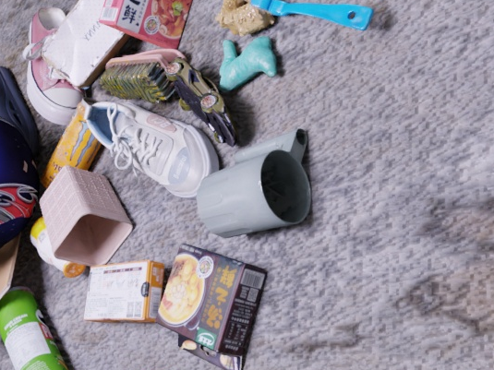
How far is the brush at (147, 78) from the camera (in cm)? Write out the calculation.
Edges: (99, 83), (185, 56)
Real size across the line of sight: about 12.7 cm
Apparent size = sqrt((185 - 99)^2 + (83 - 56)^2) = 90 px
Focal length: about 850 px
Depth = focal length * real size / apparent size = 850 * 12.7 / 90 = 119.9 cm
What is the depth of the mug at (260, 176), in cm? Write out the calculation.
Edges: (197, 191), (311, 191)
Real size across the line of sight: about 13.1 cm
Apparent size = 311 - 197 = 114 px
Depth = focal length * real size / apparent size = 850 * 13.1 / 114 = 97.7 cm
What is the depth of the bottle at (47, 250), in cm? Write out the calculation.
Edges: (32, 224), (78, 276)
Real size across the line of sight: about 10.0 cm
Apparent size = sqrt((78 - 32)^2 + (276 - 224)^2) = 69 px
Depth = focal length * real size / apparent size = 850 * 10.0 / 69 = 123.2 cm
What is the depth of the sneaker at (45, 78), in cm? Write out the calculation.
Edges: (37, 10), (63, 125)
Real size across the line of sight: about 18.4 cm
Apparent size = sqrt((63 - 37)^2 + (125 - 10)^2) = 118 px
Depth = focal length * real size / apparent size = 850 * 18.4 / 118 = 132.5 cm
